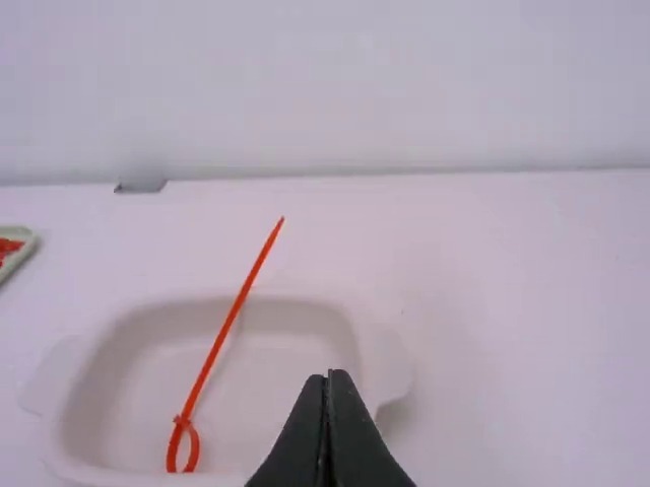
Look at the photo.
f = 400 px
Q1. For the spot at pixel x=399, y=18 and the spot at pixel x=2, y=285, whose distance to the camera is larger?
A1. the spot at pixel x=399, y=18

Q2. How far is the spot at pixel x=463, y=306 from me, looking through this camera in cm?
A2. ~35.1 centimetres

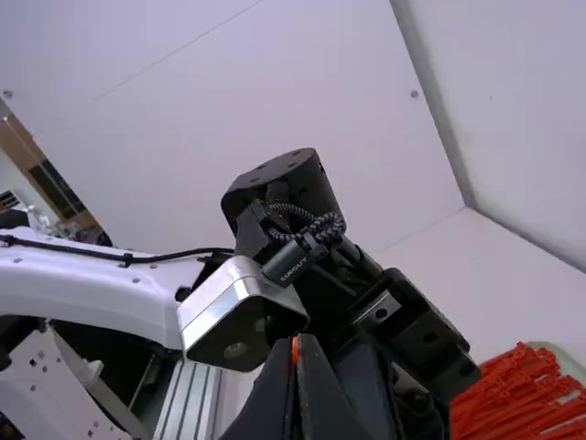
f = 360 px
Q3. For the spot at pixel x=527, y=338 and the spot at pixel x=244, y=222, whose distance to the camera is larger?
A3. the spot at pixel x=527, y=338

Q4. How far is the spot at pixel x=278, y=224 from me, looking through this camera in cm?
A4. ~16.2 centimetres

